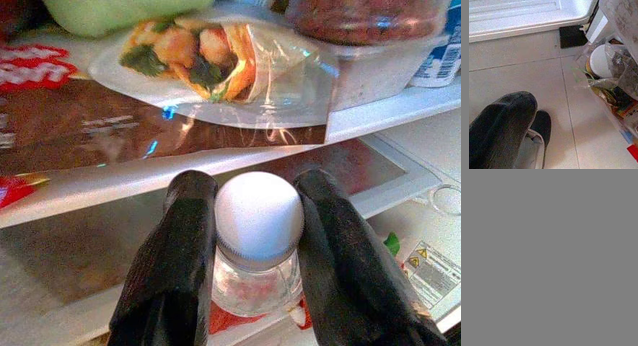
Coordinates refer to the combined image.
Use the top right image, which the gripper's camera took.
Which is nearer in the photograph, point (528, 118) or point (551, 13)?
point (528, 118)

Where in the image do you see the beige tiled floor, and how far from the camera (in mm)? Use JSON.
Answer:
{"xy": [497, 76], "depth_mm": 638}

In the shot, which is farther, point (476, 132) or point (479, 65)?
point (479, 65)

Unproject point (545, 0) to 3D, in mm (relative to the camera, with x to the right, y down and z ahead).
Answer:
(-21, -226, 518)

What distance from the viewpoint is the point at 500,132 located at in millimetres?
70

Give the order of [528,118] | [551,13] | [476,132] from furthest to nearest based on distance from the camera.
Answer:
[551,13] → [528,118] → [476,132]

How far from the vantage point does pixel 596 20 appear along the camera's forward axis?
43.2 centimetres

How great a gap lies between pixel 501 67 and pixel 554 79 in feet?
0.559

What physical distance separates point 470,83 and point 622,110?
0.482m

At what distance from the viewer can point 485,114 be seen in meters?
0.075

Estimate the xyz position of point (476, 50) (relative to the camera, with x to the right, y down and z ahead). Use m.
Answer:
(-0.238, -0.104, 0.631)

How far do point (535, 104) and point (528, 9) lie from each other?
0.467 meters

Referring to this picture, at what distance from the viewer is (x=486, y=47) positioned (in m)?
0.629

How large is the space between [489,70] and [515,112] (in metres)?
0.585

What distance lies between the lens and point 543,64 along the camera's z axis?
632 millimetres

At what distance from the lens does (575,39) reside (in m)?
0.607

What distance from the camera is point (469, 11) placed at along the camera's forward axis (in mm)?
524

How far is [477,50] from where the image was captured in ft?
2.069
